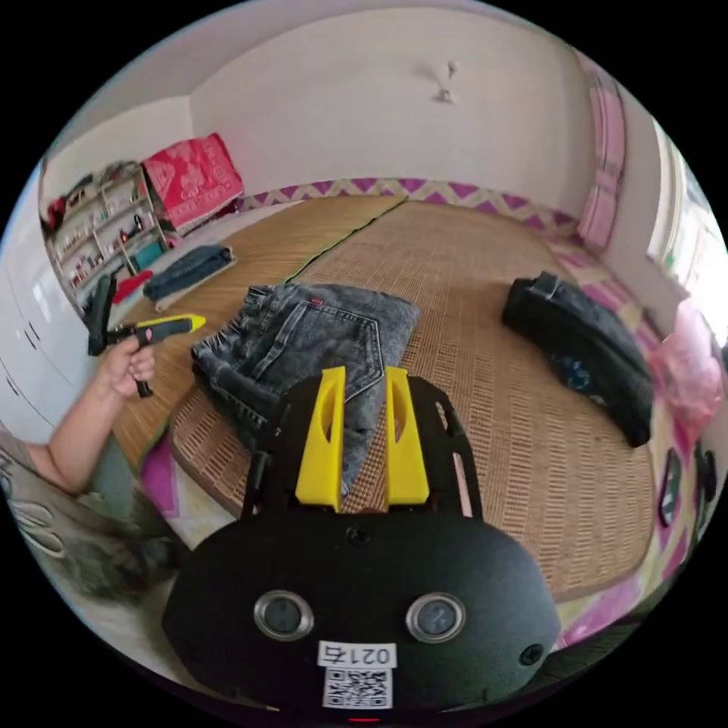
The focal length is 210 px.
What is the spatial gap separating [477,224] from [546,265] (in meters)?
0.505

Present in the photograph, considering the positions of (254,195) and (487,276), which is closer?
(487,276)

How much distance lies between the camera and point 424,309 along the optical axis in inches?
17.61

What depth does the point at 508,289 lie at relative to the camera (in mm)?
504

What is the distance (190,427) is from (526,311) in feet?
2.192

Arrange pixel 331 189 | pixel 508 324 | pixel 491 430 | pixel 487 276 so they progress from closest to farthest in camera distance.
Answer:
1. pixel 491 430
2. pixel 508 324
3. pixel 487 276
4. pixel 331 189

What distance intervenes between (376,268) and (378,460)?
52.9cm

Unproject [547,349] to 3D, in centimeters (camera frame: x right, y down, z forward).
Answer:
(35.2, -3.5, 32.8)

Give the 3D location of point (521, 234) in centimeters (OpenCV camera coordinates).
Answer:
(89.4, -77.1, 90.3)

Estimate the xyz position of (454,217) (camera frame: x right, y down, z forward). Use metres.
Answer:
(0.516, -0.887, 1.019)

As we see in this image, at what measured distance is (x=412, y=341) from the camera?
0.381 meters

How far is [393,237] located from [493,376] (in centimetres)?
70.3

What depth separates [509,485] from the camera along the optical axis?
209 mm

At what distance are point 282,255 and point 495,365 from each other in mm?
760

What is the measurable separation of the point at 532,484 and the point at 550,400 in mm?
151

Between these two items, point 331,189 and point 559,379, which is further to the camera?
point 331,189

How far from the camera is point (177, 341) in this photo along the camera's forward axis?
435 mm

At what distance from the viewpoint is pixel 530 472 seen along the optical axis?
213 mm

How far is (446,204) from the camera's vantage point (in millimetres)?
1298

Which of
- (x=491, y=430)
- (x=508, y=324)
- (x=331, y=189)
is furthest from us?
(x=331, y=189)

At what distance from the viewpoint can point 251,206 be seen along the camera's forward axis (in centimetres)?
181.6

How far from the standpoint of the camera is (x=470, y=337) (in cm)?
38.3

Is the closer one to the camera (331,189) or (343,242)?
(343,242)
